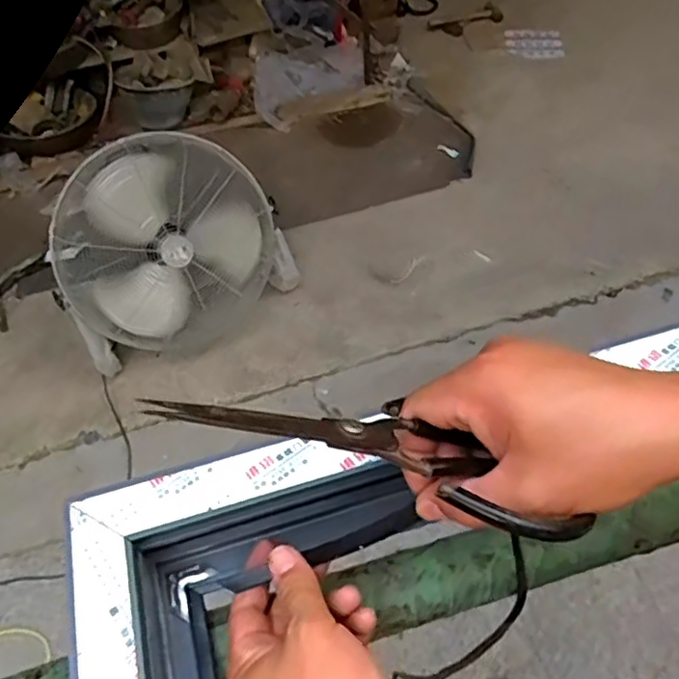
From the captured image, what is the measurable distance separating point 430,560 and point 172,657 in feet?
0.595

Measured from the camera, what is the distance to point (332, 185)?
2.524 meters

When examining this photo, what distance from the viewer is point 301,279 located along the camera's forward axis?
1.976 meters

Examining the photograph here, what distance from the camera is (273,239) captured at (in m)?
1.841

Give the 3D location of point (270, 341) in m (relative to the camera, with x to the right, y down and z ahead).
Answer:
(-0.183, 0.006, 1.691)

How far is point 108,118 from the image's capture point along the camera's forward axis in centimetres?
250.9

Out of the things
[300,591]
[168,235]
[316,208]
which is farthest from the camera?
[316,208]

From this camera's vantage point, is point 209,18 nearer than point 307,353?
No

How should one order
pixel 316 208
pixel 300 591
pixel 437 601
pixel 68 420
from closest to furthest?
pixel 300 591
pixel 437 601
pixel 68 420
pixel 316 208

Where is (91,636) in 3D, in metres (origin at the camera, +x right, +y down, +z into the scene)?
(-0.138, 0.165, 0.354)

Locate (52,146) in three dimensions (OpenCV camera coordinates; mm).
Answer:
(-1126, -759, 2505)

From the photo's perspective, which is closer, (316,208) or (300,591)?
(300,591)

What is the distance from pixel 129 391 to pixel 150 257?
0.389 metres

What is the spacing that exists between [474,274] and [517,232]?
40.8cm

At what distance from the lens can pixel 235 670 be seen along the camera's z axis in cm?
35.7

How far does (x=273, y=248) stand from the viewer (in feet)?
6.100

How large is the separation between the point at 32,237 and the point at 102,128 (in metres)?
0.584

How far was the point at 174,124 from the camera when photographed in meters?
2.419

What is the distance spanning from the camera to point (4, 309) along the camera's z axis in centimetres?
200.4

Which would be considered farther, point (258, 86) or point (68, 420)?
point (258, 86)

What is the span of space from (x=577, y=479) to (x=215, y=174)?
59.76 inches

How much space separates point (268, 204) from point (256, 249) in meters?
0.134

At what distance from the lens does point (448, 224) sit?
2.300 m
